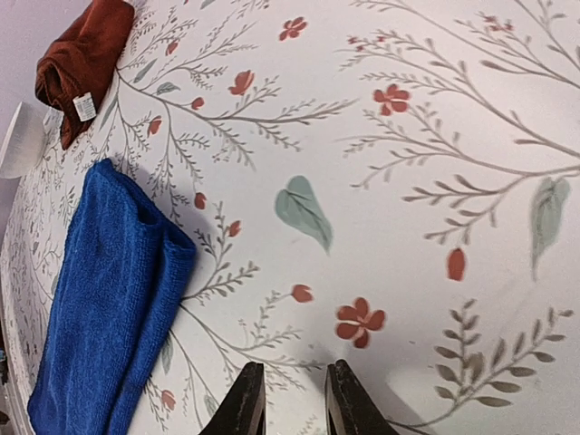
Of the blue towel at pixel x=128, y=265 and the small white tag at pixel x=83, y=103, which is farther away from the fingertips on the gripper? The small white tag
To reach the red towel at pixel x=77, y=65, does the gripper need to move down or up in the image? Up
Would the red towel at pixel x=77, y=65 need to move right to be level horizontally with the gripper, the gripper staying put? Yes
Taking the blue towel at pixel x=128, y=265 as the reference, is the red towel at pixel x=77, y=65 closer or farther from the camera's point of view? Farther
